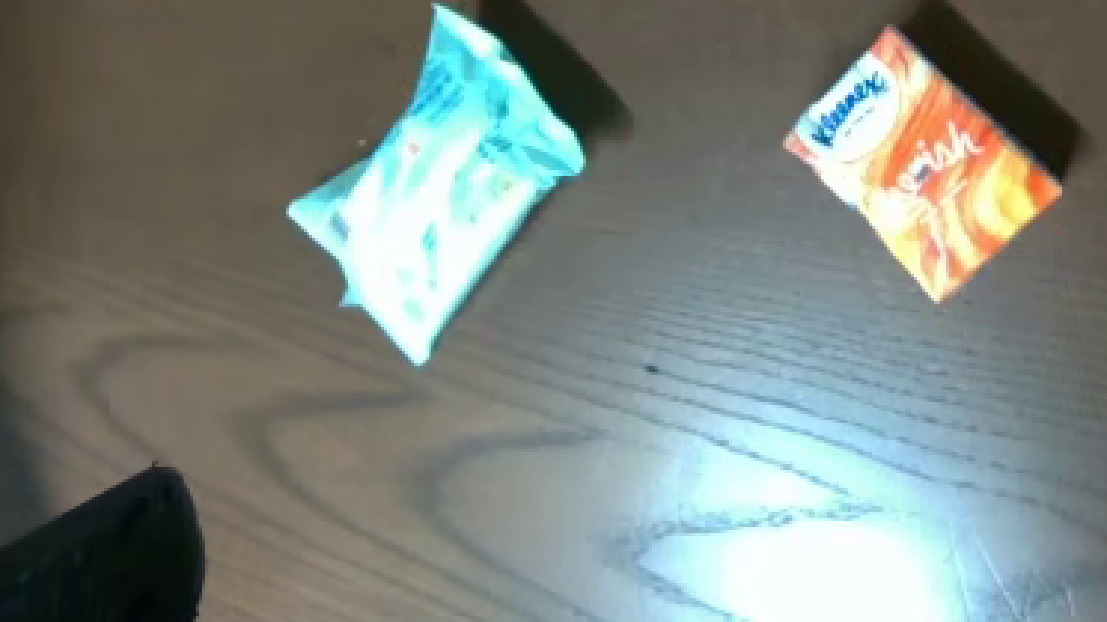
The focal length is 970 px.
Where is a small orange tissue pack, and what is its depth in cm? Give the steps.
Pixel: (903, 144)
Edge pixels: (840, 84), (1002, 246)
Size in the image = √((1002 - 840)² + (246 - 84)²) = 229 px
Physical size ≈ 6.9 cm
Depth = focal length × physical size / size in the image = 970 × 6.9 / 229 = 29.2 cm
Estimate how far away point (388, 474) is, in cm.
42.0
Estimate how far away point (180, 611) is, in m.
0.093
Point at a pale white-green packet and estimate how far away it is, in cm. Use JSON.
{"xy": [415, 215], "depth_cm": 36.8}
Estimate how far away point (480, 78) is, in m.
0.357
